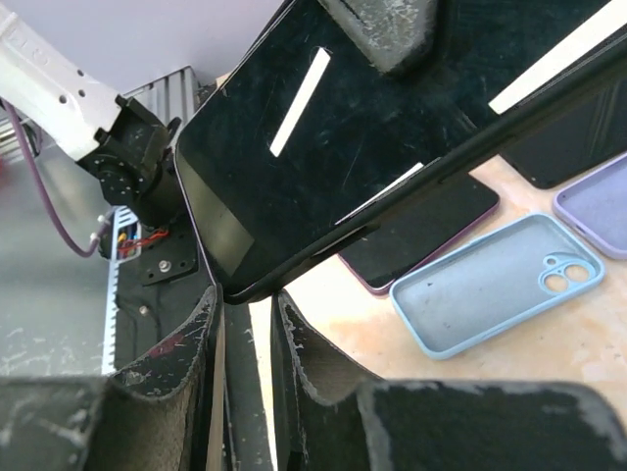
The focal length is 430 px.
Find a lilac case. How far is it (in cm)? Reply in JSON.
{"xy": [615, 205], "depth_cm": 34.6}
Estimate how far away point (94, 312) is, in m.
0.486
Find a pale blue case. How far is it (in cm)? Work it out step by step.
Position in the image: (480, 289)
Edges: (406, 325), (579, 242)
Apparent span = sqrt((579 - 406)^2 + (325 - 242)^2) = 192 px
Real span: about 15.3 cm
Distance from the camera = focal length * real span / apparent span = 430 * 15.3 / 192 = 34.3 cm
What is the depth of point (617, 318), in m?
0.307
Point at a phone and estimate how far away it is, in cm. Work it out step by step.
Position in the image: (428, 225)
Edges: (356, 276), (483, 185)
Apparent span = sqrt((483 - 356)^2 + (276 - 185)^2) = 156 px
Real span: about 14.7 cm
Distance from the camera = focal length * real span / apparent span = 430 * 14.7 / 156 = 40.5 cm
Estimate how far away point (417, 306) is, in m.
0.360
